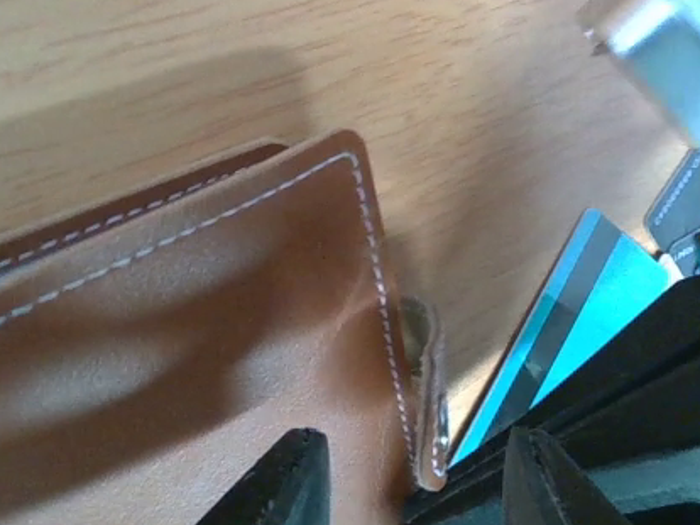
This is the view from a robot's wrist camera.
- How far back from the lens is pixel (678, 51)?
a) 142 mm
b) 77 mm
c) 42 mm
d) 23 mm
- b) 77 mm
- Tell me which of pixel (147, 434) and pixel (435, 408) is more distant from the lens.
a) pixel (147, 434)
b) pixel (435, 408)
- b) pixel (435, 408)
- pixel (107, 400) vs pixel (398, 390), which is further away
a) pixel (107, 400)
b) pixel (398, 390)
- b) pixel (398, 390)
- Pixel (634, 476) is how far from the camera?
a) 140 mm
b) 274 mm
c) 100 mm
d) 196 mm
- c) 100 mm
- Depth of pixel (450, 75) from the viewer?
a) 125 mm
b) 371 mm
c) 258 mm
d) 179 mm
- a) 125 mm
